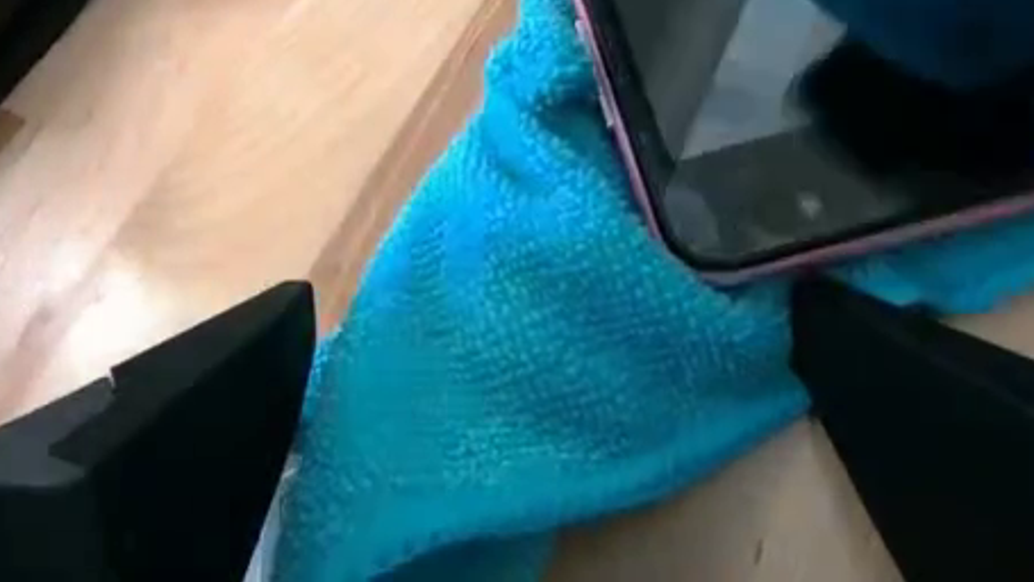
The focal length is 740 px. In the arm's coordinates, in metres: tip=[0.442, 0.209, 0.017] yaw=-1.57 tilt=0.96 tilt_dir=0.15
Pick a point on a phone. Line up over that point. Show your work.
Phone: pixel (880, 89)
Going straight down, the gripper lands at: (558, 313)
Offset right in the picture ~ 0.048 m
Offset up in the picture ~ 0.023 m
Picture right, in the arm's axes = (cos(yaw), sin(yaw)) = (cos(-1.57), sin(-1.57)) = (0.001, -1.000)
Picture up, in the arm's axes = (-sin(yaw), cos(yaw)) = (1.000, 0.001)
Move = offset right * picture right + offset up * picture up = 0.048 * (0.001, -1.000) + 0.023 * (1.000, 0.001) = (0.023, -0.048) m
Goal = tip + move = (0.442, 0.209) + (0.023, -0.048) = (0.465, 0.161) m
Length of the move = sqrt(0.023**2 + (-0.048)**2) = 0.053 m
Already lined up (within 0.02 m)? 0.053 >= 0.02, so no
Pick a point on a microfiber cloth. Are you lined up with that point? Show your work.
Microfiber cloth: pixel (546, 380)
Going straight down, the gripper lands at: (558, 313)
Offset right in the picture ~ -0.002 m
Offset up in the picture ~ -0.012 m
Picture right, in the arm's axes = (cos(yaw), sin(yaw)) = (cos(-1.57), sin(-1.57)) = (0.001, -1.000)
Picture up, in the arm's axes = (-sin(yaw), cos(yaw)) = (1.000, 0.001)
Move = offset right * picture right + offset up * picture up = -0.002 * (0.001, -1.000) + (-0.012) * (1.000, 0.001) = (-0.012, 0.002) m
Goal = tip + move = (0.442, 0.209) + (-0.012, 0.002) = (0.430, 0.211) m
Length of the move = sqrt((-0.012)**2 + 0.002**2) = 0.012 m
Lined up (within 0.02 m)? 0.012 < 0.02, so yes
